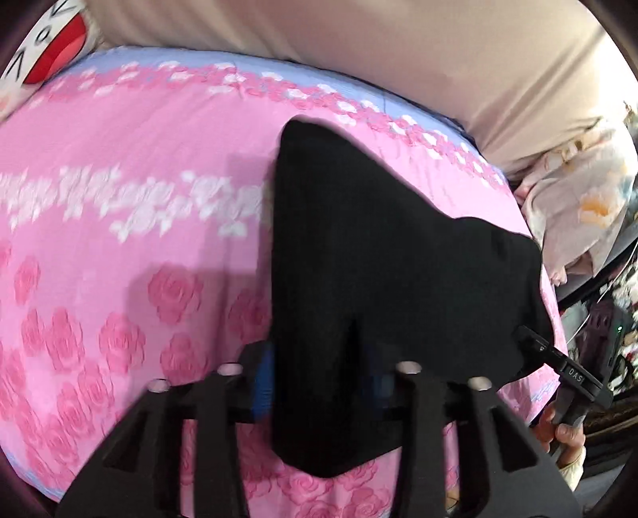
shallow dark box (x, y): Not visible
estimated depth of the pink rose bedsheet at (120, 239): 12.9 cm
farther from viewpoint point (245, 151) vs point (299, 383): Point (245, 151)
